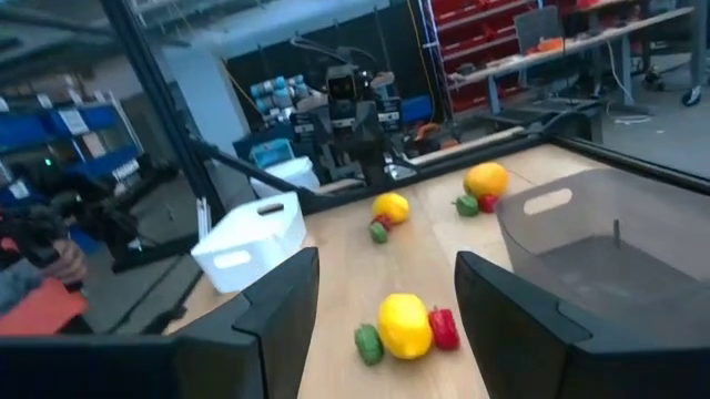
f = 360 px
The span of the yellow lemon-like fruit near <403, 327> from edge to edge is 46 mm.
The physical width of the orange fruit near <486, 176> comes out to 67 mm.
The yellow lemon-like fruit near <403, 327> lies at a distance from the tiny red pepper near <442, 323> of about 41 mm.
Between the yellow lemon-like fruit near <403, 327> and the orange fruit near <486, 176>, the one that comes first in depth is the yellow lemon-like fruit.
The tiny red pepper near <442, 323> sits 334 mm from the camera.
